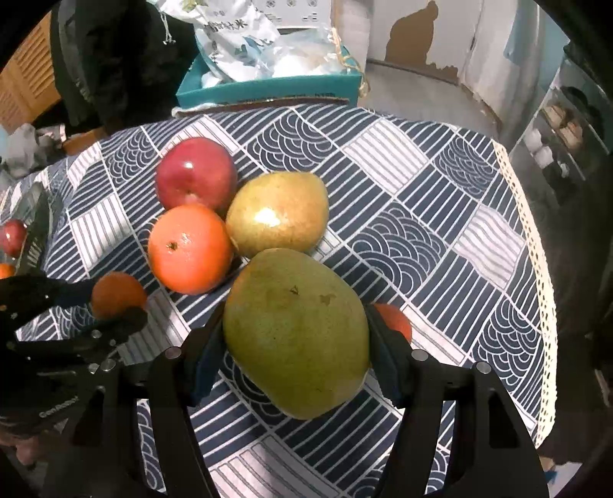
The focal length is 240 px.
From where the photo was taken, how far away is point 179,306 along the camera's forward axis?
17.6 cm

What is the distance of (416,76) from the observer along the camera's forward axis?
3.491 ft

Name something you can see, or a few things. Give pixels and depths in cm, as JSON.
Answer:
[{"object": "large green mango", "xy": [297, 333], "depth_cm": 7.8}]

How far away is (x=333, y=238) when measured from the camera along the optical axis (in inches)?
7.82

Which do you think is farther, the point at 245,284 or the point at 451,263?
the point at 451,263

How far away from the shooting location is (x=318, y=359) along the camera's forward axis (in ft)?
0.248

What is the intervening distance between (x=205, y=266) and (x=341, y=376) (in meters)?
0.110

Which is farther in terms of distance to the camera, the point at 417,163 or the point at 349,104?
the point at 349,104

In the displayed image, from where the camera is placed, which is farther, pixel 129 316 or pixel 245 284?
pixel 129 316

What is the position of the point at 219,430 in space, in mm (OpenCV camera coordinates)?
(-55, 131, 125)

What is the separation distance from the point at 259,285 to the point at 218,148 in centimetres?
13.0

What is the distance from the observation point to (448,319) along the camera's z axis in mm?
160

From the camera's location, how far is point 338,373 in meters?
0.076

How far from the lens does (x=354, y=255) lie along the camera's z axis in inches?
7.53

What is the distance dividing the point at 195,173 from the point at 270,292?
120 mm

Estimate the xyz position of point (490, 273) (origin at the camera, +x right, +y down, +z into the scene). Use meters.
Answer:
(0.183, 0.024, 0.166)

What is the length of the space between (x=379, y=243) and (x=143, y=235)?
0.741 feet

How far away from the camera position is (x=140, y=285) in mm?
142
